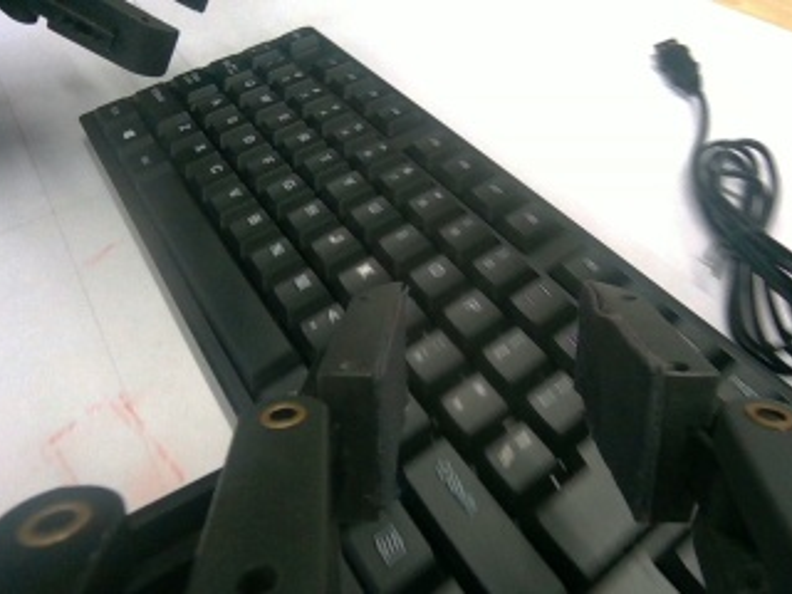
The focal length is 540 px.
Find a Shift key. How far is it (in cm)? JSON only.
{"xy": [459, 513], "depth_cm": 12.9}
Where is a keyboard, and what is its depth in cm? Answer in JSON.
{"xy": [305, 191], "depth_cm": 20.5}
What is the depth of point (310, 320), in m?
0.166
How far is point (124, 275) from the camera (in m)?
0.208
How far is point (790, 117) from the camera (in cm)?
26.3
